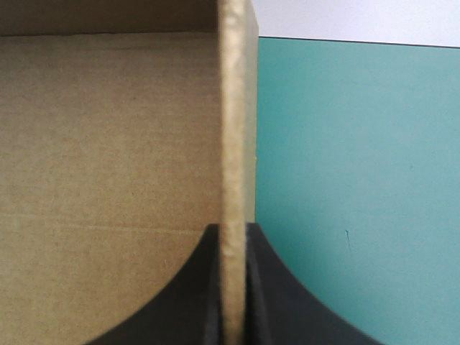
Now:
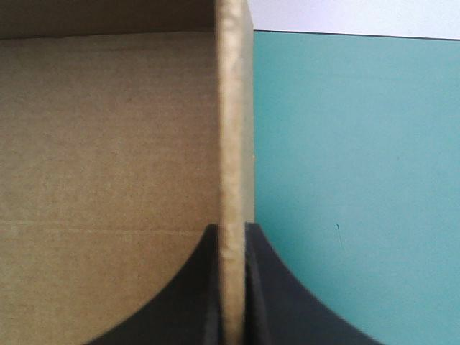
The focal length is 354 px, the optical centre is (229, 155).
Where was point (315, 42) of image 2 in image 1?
[327, 48]
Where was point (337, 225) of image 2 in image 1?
[347, 230]
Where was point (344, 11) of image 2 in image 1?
[357, 18]
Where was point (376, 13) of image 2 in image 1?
[389, 19]
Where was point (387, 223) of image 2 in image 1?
[397, 229]
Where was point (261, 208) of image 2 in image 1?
[272, 212]
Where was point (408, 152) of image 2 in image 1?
[420, 158]
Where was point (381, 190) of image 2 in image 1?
[392, 195]
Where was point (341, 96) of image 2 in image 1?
[353, 102]
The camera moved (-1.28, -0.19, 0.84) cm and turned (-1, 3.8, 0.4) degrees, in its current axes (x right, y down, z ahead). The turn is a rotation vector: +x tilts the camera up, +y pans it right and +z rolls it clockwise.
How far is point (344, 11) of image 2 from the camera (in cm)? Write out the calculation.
Match in image 1: (357, 18)
Lens distortion: small
Corrected for the turn = (357, 18) rotated by (1, -3.8, -0.4) degrees = (331, 13)
Disparity in x = 331 - 344 = -13 px
Pixels from centre = 331 - 229 = 102 px
Depth = (focal length * move right - pixels from centre * move ahead) / disparity = (354 * (-1.28) - 102 * 0.84) / (-13) = (-453.12 - 85.68) / (-13) = -538.8 / (-13) = 41.4 cm
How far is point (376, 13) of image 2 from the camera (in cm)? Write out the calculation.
Match in image 1: (389, 19)
Lens distortion: small
Corrected for the turn = (389, 19) rotated by (1, -3.8, -0.4) degrees = (362, 15)
Disparity in x = 362 - 376 = -14 px
Pixels from centre = 362 - 229 = 133 px
Depth = (focal length * move right - pixels from centre * move ahead) / disparity = (354 * (-1.28) - 133 * 0.84) / (-14) = (-453.12 - 111.72) / (-14) = -564.84 / (-14) = 40.3 cm
